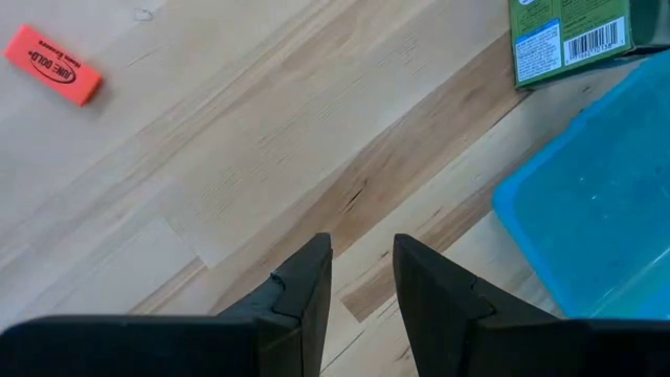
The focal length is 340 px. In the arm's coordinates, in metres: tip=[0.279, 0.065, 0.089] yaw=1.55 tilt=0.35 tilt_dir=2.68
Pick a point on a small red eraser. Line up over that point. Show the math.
Small red eraser: pixel (34, 52)
Spot straight below the gripper: (328, 216)
Offset right in the picture ≈ -0.161 m
Offset up in the picture ≈ 0.093 m
Picture right, in the arm's axes = (cos(yaw), sin(yaw)) = (cos(1.55), sin(1.55)) = (0.021, 1.000)
Picture up, in the arm's axes = (-sin(yaw), cos(yaw)) = (-1.000, 0.021)
Move = offset right * picture right + offset up * picture up = -0.161 * (0.021, 1.000) + 0.093 * (-1.000, 0.021) = (-0.096, -0.159) m
Target = tip + move = (0.279, 0.065) + (-0.096, -0.159) = (0.183, -0.094) m
Length of the move = sqrt((-0.096)^2 + (-0.159)^2) = 0.186 m
Lined up already (within 0.02 m)? 0.186 >= 0.02, so no
